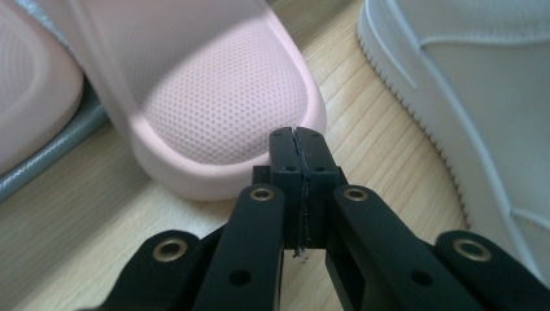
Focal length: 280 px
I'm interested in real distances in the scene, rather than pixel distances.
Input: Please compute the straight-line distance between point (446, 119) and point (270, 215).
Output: 0.110 meters
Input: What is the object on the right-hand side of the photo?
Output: It is a white shoe.
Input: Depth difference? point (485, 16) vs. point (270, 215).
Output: 0.033 meters
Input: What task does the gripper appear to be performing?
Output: Handling or arranging footwear
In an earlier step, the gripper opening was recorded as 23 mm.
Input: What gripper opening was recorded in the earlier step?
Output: The recorded gripper opening was 23 mm.
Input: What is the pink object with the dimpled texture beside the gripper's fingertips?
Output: A slipper
